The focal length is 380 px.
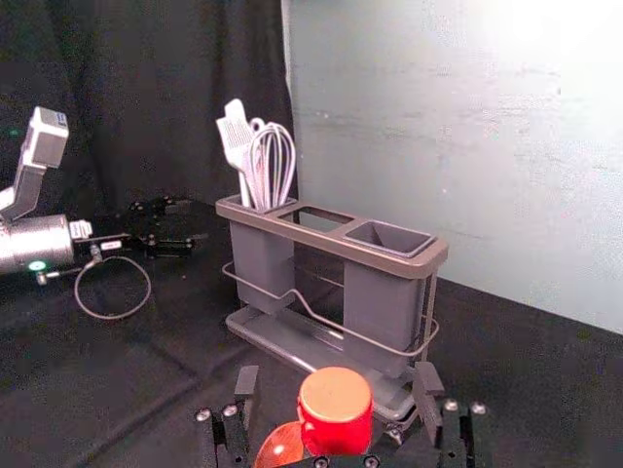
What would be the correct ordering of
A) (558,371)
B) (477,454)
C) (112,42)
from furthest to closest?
(112,42)
(558,371)
(477,454)

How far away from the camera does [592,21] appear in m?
0.588

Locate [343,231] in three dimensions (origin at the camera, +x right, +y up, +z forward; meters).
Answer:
(0.027, 0.003, 0.324)

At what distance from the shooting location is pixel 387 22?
0.786m

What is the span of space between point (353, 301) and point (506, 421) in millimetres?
176

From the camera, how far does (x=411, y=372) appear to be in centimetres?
34.9

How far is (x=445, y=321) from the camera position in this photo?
47.2 cm

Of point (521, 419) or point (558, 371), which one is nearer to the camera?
point (521, 419)

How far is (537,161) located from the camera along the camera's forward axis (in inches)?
27.49

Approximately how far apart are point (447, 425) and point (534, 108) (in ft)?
2.340

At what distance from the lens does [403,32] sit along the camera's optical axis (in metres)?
0.773

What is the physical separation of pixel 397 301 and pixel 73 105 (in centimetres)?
74.2

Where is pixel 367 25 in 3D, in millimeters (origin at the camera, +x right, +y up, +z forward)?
(121, 448, 816)

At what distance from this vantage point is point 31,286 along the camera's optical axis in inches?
22.13

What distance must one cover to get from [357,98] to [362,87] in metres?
0.029

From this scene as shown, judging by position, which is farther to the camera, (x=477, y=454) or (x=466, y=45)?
(x=466, y=45)

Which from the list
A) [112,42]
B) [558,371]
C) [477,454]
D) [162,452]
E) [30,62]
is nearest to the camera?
[477,454]

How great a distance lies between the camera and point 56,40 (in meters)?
0.685

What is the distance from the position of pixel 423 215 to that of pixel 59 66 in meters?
0.791

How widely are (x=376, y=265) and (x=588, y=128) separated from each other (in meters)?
0.574

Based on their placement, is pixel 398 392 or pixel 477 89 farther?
pixel 477 89

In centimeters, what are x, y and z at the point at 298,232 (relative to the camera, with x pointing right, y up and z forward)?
(-1.1, 0.2, 33.6)

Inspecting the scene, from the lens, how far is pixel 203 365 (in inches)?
15.96
